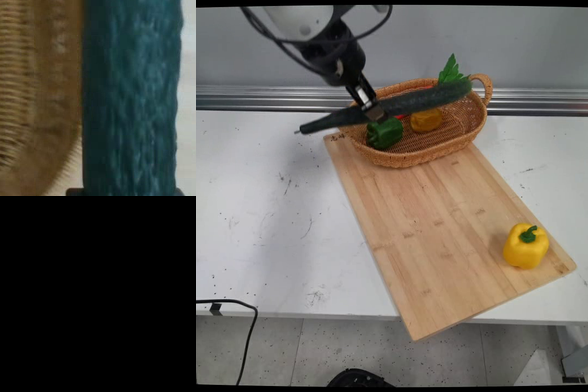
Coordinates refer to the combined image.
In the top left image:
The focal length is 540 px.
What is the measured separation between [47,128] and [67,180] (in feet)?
0.27

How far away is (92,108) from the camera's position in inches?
6.02

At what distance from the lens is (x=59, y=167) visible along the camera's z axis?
0.35 m

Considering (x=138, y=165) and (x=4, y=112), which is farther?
(x=4, y=112)

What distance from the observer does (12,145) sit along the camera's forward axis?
1.359ft

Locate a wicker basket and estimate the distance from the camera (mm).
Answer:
(16, 85), 426 mm

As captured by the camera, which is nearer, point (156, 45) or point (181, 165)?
point (156, 45)

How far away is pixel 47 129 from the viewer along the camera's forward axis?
0.41m

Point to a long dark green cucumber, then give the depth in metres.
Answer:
(133,76), 0.148 metres

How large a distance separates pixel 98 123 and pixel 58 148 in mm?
251

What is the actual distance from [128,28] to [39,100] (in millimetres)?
280

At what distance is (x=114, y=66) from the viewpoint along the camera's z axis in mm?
148

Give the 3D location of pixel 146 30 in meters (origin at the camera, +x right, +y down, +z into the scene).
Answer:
(0.013, -0.018, 0.148)

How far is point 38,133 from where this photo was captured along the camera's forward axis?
0.42m

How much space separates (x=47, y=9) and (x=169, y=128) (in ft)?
0.95

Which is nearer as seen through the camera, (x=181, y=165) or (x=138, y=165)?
(x=138, y=165)

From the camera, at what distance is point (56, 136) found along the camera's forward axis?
0.41 m

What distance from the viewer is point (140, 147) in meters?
0.15

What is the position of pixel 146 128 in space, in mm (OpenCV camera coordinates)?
(13, 8, 150)
